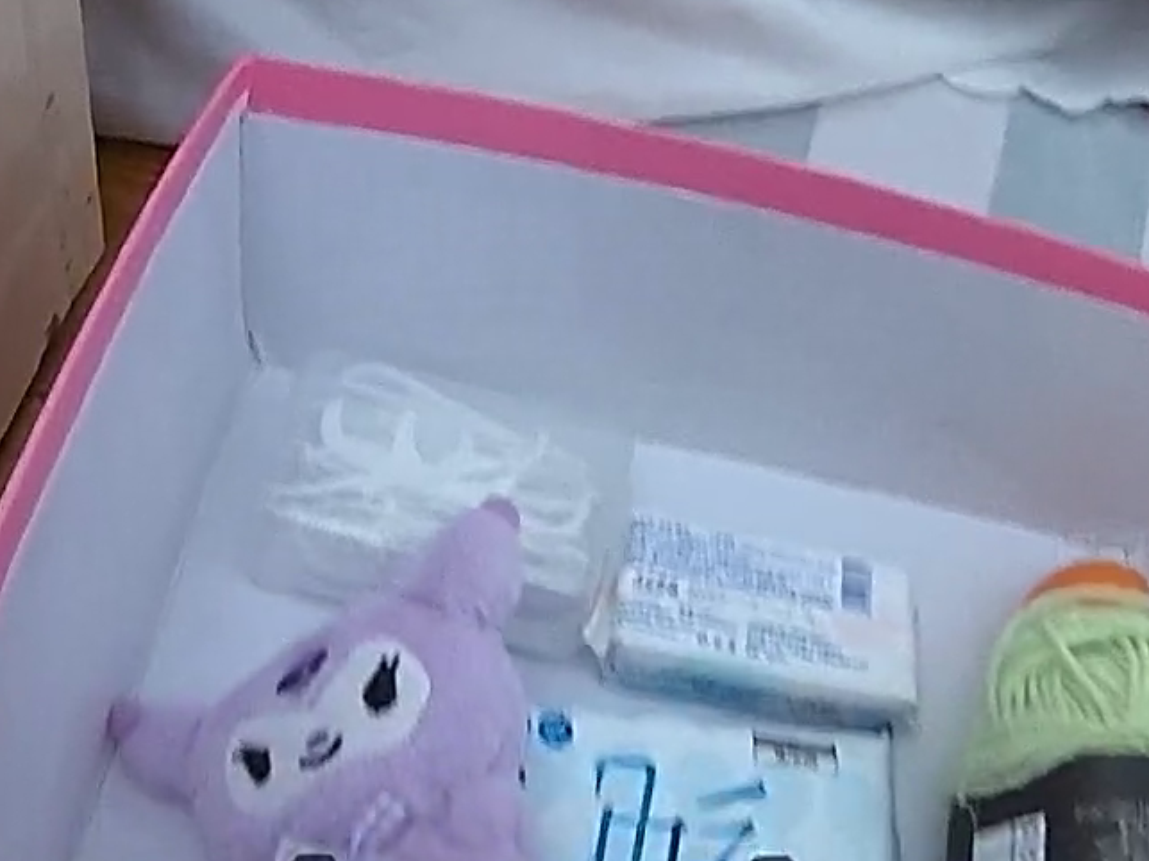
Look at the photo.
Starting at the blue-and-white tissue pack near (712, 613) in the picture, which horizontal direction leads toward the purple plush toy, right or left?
Left.
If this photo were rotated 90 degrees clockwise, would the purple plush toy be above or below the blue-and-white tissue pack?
Above.
